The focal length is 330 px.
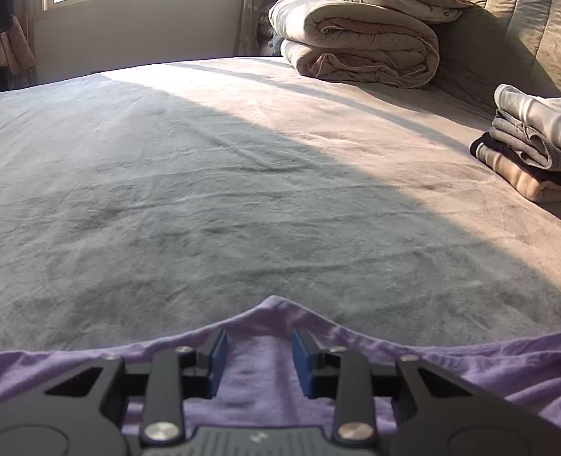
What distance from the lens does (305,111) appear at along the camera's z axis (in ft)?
2.034

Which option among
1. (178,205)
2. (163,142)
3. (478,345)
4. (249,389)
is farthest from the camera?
(163,142)

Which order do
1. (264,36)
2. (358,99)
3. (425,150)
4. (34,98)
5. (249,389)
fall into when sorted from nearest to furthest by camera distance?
(249,389) → (425,150) → (358,99) → (34,98) → (264,36)

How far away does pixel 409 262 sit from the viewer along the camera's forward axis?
0.269m

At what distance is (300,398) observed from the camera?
16.2 cm

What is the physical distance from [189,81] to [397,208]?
74.3cm

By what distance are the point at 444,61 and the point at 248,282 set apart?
119.2 cm

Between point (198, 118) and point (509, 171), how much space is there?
540mm

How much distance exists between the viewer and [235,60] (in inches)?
47.81

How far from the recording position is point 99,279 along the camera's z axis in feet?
0.731

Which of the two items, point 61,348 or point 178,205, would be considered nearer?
point 61,348

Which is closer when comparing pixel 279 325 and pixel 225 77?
pixel 279 325

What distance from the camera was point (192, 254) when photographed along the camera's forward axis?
257mm

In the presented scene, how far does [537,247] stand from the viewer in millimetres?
311

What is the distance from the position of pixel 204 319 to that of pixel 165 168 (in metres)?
0.237

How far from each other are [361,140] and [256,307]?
15.19 inches

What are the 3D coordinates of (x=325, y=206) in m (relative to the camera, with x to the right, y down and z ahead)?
(0.045, -0.022, 0.332)

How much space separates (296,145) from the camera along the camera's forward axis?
46.5 cm

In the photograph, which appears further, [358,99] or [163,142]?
[358,99]

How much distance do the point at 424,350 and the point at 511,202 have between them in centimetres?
34.0

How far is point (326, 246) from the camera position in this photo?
0.279 m

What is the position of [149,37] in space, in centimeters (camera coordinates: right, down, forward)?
(-88.8, -136.9, 193.5)

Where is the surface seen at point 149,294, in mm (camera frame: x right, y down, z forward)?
(-91, 46, 217)
